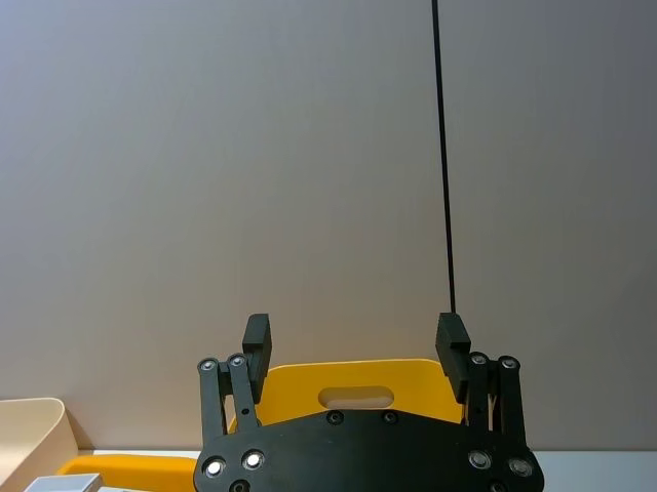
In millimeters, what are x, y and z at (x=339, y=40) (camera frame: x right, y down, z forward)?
(7, -157, 305)

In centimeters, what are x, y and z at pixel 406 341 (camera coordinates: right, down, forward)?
(7.4, 9.4, 39.5)

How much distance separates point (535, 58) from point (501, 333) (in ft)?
0.772

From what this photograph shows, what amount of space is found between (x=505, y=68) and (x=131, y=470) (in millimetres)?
485

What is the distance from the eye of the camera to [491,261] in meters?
0.352

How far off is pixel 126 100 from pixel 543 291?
1.317 feet

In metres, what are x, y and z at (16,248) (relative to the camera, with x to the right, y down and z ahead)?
(-0.333, 0.003, 0.424)

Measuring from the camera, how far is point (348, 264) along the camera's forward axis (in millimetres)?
373

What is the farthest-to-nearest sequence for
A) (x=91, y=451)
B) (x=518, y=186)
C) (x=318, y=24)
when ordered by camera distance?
(x=91, y=451), (x=518, y=186), (x=318, y=24)

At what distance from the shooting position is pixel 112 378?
472mm

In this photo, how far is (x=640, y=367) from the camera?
0.368 m

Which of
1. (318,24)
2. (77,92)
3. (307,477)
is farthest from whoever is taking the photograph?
(77,92)

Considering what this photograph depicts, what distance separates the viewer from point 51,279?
43.2 cm

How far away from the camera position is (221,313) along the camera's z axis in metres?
0.414

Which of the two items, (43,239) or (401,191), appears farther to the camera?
(43,239)

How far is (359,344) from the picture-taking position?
1.327 feet

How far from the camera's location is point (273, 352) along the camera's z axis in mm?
423

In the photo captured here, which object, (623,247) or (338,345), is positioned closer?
(623,247)

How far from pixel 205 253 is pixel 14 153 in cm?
20.6

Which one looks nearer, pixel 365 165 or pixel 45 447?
pixel 365 165

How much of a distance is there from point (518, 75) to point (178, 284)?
357 millimetres

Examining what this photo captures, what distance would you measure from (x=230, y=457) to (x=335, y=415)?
3.2cm

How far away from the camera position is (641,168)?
0.307 metres
